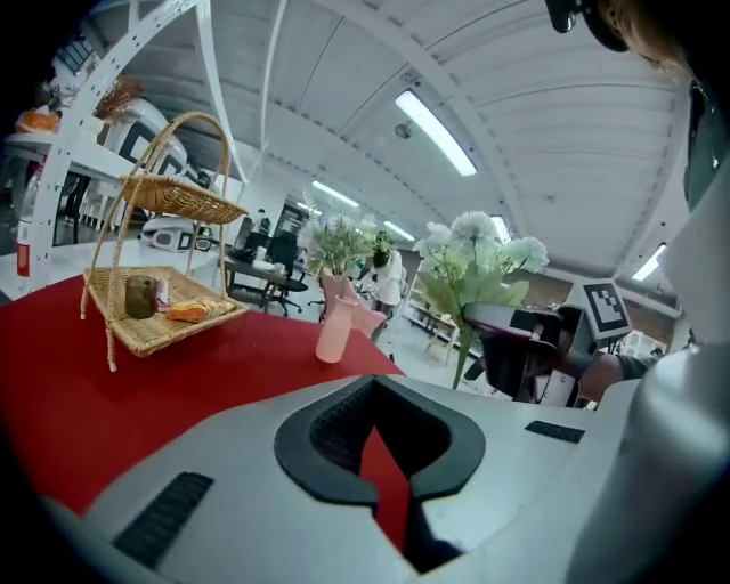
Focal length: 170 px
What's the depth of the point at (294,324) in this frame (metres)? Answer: Depth: 0.432 metres.
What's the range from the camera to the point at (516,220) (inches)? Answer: 86.8 inches from the camera.
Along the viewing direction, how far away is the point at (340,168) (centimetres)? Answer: Maybe 315.6 centimetres.
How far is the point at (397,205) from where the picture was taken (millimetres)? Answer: The depth is 4100 millimetres.
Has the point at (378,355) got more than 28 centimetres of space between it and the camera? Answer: yes
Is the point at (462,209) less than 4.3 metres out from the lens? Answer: yes
